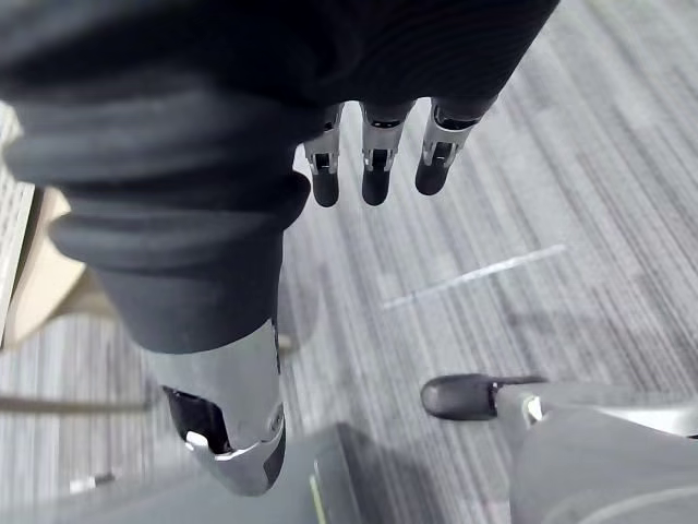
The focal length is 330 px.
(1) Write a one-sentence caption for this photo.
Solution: A robotic hand with black-tipped metal fingers hovers over a streaky grey floor.
(2) Taking point (237,394) as the closer one, how much farther is point (175,451), in meters? Answer in a sentence.
Solution: Relative to the camera, point (175,451) is deeper than point (237,394) by 0.661 m.
(3) Depth order question: does point (440,66) come after the floor at (525,164) going away from the camera? Answer yes or no.
Solution: no
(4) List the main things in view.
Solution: robot fingers, black sleeve-like covering, striped grey floor, dark grey object, tan object
(5) Compute the norm of the vector from the floor at (525,164) to point (237,394). Answer in meters. Answer in a sentence.
Solution: From the floor at (525,164) to point (237,394) it is 0.676 m.
(6) Work out whether point (604,498) or point (400,173) is the more distant one. Answer in a sentence.
Solution: Looking at point (604,498) and point (400,173), the one further back is point (400,173).
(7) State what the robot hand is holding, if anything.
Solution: nothing visible
